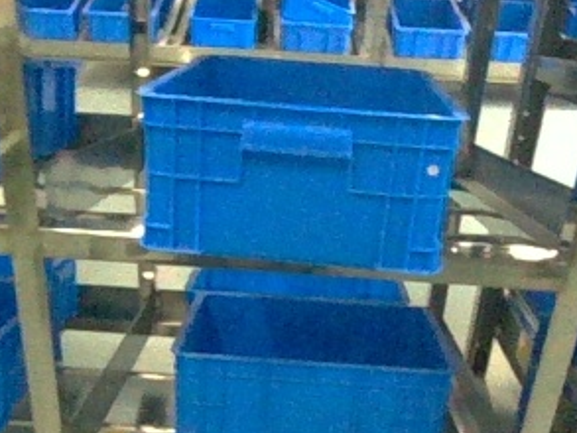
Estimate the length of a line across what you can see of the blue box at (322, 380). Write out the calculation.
True span ≈ 39.8 cm
Opposite edges: (178, 370), (449, 389)
Apparent span = √((449 - 178)² + (389 - 370)²) = 272 px
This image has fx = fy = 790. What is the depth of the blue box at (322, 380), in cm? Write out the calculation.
Depth = focal length × true span / apparent span = 790 × 39.8 / 272 = 115.6 cm
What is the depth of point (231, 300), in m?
1.44
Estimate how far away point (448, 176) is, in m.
0.78
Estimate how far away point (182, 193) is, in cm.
80.0
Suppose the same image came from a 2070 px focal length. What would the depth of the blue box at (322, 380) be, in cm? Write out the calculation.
Depth = focal length × true span / apparent span = 2070 × 39.8 / 272 = 302.9 cm
